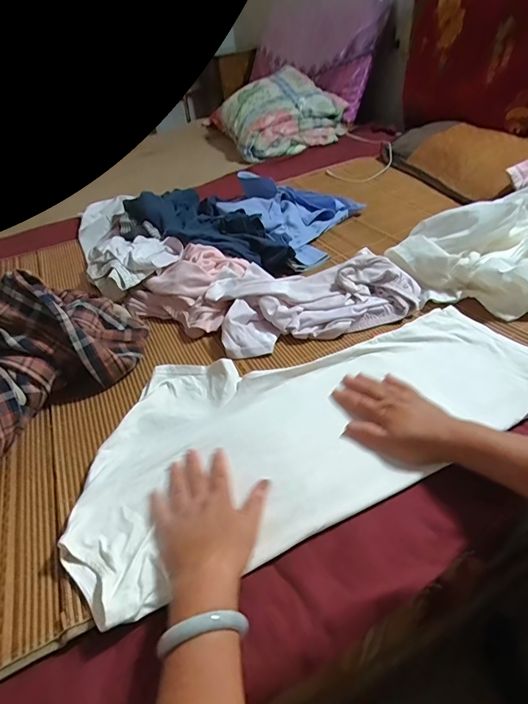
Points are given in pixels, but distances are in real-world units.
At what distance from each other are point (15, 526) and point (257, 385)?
0.341 meters

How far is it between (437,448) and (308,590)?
0.205 metres

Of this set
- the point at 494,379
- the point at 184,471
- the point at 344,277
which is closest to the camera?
the point at 184,471

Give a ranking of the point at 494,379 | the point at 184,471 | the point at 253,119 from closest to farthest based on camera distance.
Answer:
the point at 184,471
the point at 494,379
the point at 253,119

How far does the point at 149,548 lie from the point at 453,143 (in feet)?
4.224

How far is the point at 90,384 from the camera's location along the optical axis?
61.2 cm

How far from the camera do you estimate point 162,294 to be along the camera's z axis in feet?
2.473

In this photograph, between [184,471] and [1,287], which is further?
[1,287]

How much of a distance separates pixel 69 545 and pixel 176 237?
653 mm

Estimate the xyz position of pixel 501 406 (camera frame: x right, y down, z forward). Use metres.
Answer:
(0.326, 0.074, 0.536)

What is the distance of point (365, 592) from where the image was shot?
38.3 centimetres

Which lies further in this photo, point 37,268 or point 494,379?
point 37,268

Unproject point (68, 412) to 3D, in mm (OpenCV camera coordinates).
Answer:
(-299, 92, 595)

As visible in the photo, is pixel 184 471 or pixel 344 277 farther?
pixel 344 277

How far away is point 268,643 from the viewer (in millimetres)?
359

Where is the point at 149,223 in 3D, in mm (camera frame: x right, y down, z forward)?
(-275, -307, 933)

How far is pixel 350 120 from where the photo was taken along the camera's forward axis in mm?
1616

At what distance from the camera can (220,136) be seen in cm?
172.3

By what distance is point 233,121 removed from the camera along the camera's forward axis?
1550 mm

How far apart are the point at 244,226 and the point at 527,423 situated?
696mm

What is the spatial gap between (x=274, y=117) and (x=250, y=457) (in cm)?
130.6

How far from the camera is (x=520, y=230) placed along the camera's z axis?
0.744 meters

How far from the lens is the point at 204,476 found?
473 millimetres
